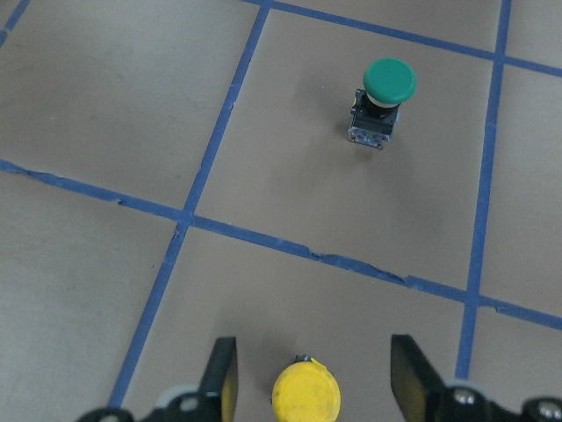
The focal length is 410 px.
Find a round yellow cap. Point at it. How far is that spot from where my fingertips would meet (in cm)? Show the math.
Where the fingertips would meet: at (312, 358), depth ≈ 16.0 cm
Round yellow cap: at (305, 389), depth ≈ 23.0 cm
Forward = object depth - fingertip depth = 23.0 - 16.0 = 7.0 cm
Right of the fingertips ≈ 0.1 cm
Down from the fingertips ≈ 4.2 cm
Distance = sqrt(forward^2 + right^2 + down^2) = sqrt(7.0^2 + 0.1^2 + 4.2^2) = 8.2 cm
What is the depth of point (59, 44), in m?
0.398
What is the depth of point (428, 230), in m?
0.339
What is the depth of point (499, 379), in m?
0.303
